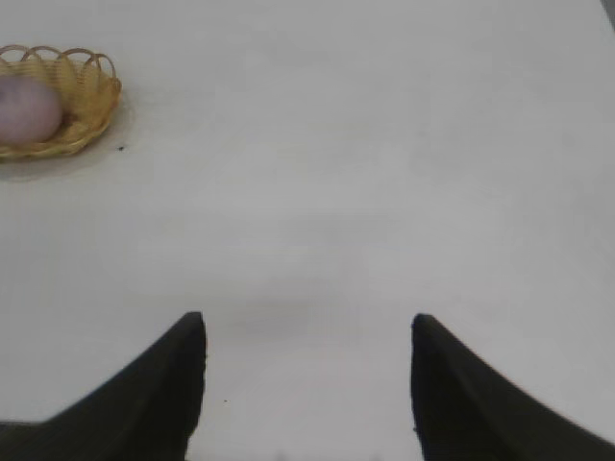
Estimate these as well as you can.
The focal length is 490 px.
Prompt: Tell me the distance from the viewpoint to pixel <45, 281>.
Response: The distance between the lens and pixel <45, 281> is 360 mm.

Prompt: Range to pixel <190, 297>?
Response: Measured from the camera, pixel <190, 297> is 351 mm away.

Prompt: Assess if pixel <471, 13> is at a larger distance from the camera than pixel <117, 308>. Yes or no?
Response: yes

Prompt: what depth is pixel <455, 170> at
Response: In this image, the depth of pixel <455, 170> is roughly 413 mm.

